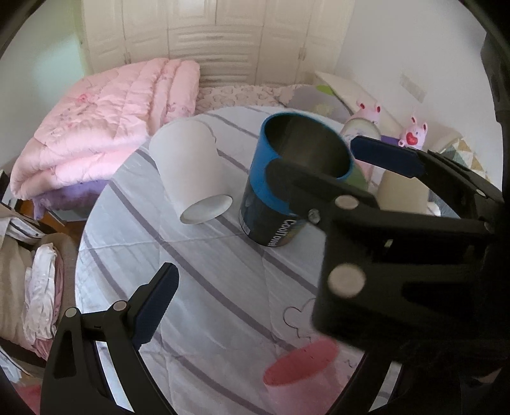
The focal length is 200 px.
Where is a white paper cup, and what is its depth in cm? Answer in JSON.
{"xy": [190, 168], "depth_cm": 15.8}
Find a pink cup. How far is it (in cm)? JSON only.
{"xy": [300, 364], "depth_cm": 12.5}
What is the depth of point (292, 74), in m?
1.522
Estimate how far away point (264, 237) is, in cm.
17.2
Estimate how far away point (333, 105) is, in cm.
92.4
